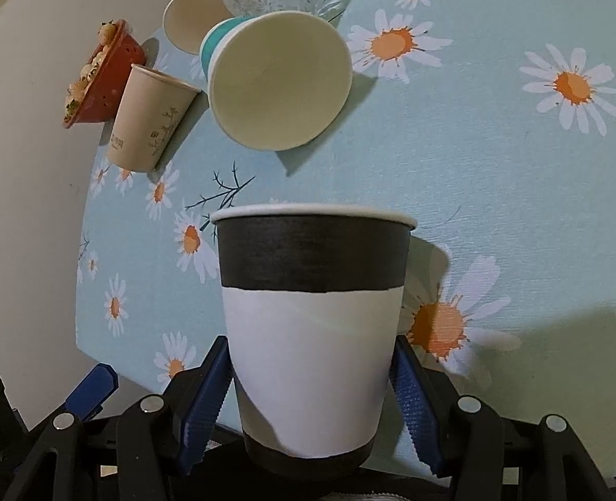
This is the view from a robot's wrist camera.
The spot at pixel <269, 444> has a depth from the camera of 0.09 m.
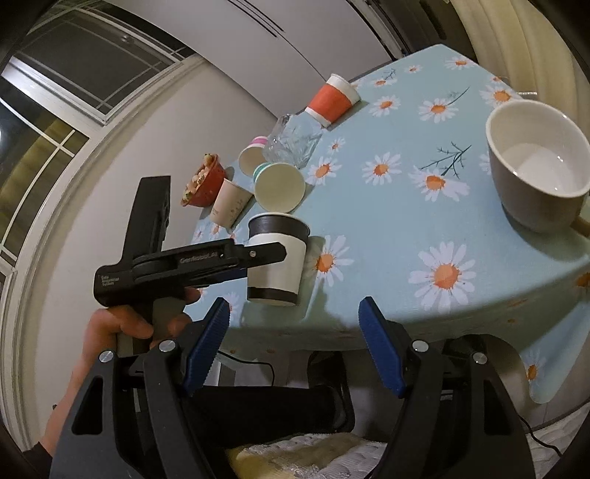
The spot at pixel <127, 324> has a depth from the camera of 0.13 m.
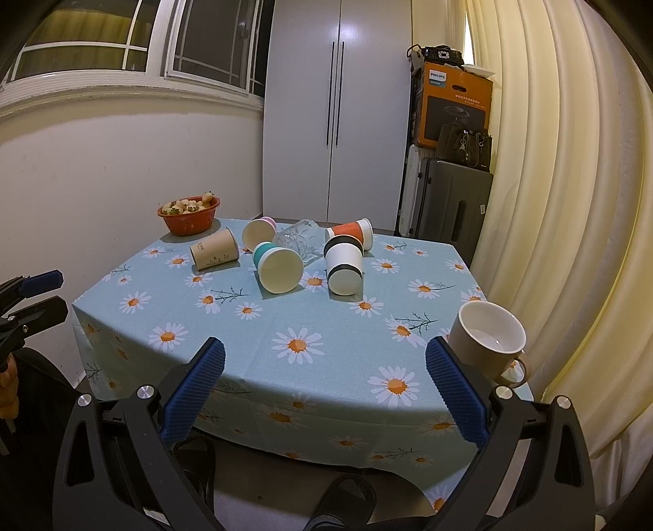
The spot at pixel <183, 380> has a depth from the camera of 0.08 m.
